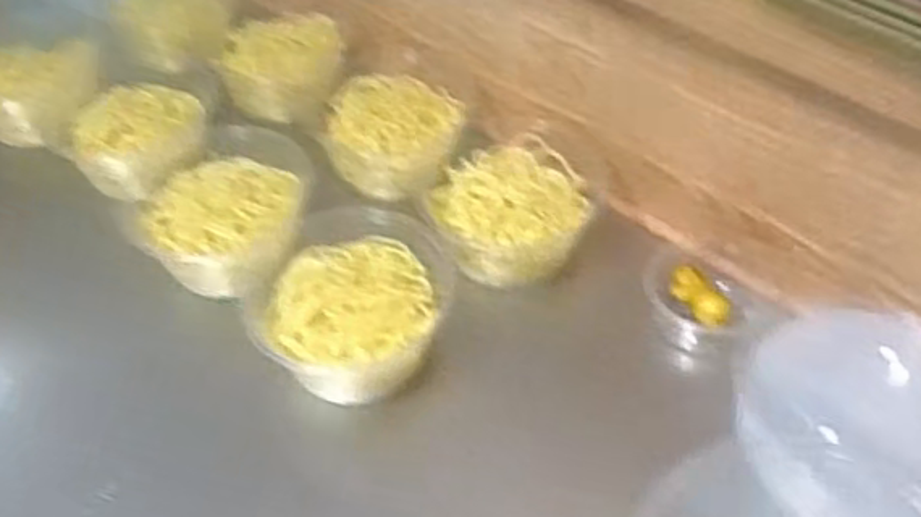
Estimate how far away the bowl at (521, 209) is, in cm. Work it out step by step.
Edge pixels: (566, 157), (459, 268)
Actual size ≈ 13.7 cm
Size in the image = √((566 − 459)² + (268 − 157)²) = 154 px
Focal length ≈ 960 px
Distance from the camera = focal length × actual size ÷ size in the image = 960 × 13.7 ÷ 154 = 85.4 cm
